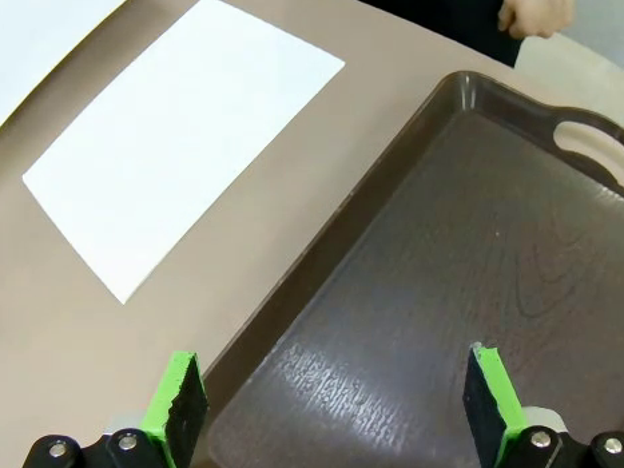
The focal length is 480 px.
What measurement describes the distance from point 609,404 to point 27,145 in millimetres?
613

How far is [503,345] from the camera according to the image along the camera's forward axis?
1.021 feet

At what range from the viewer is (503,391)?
0.115 meters

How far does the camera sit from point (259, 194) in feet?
1.307

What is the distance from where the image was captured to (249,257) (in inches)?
14.89

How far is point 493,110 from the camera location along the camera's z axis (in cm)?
37.7

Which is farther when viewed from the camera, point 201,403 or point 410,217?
point 410,217

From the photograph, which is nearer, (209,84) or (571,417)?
(571,417)

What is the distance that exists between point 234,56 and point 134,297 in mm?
257

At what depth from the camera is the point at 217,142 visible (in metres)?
0.428

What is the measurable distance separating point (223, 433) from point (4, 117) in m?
0.418

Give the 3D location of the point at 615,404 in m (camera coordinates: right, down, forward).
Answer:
(0.210, 0.122, 0.277)

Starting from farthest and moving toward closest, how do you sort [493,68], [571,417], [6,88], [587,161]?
[6,88]
[493,68]
[587,161]
[571,417]

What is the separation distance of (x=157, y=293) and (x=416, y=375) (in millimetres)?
213

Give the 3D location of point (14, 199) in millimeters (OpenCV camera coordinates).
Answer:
(-324, -34, 454)

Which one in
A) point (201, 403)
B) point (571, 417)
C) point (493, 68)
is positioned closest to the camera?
point (201, 403)

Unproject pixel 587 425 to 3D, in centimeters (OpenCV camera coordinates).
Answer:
(18.7, 13.4, 27.6)

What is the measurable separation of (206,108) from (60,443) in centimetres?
39.3

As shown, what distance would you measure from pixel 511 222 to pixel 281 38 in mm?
292

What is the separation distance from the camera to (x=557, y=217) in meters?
0.337

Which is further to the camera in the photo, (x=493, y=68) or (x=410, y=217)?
(x=493, y=68)

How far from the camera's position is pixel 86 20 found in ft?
1.507

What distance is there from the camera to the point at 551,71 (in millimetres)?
1478
